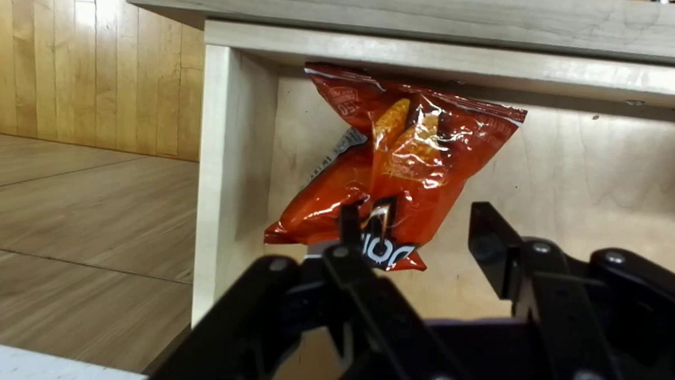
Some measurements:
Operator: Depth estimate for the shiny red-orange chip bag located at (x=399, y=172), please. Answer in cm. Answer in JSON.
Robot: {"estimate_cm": 21.1}
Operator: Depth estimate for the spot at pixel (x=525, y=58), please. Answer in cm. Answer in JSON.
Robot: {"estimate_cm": 19.1}
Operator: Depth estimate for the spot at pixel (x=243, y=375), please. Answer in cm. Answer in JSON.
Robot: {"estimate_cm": 8.3}
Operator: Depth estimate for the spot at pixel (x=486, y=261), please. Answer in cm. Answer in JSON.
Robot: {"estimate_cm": 15.3}
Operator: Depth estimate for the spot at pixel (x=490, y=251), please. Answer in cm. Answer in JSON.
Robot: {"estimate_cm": 14.8}
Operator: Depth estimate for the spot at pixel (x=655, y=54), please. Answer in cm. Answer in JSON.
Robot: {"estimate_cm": 17.4}
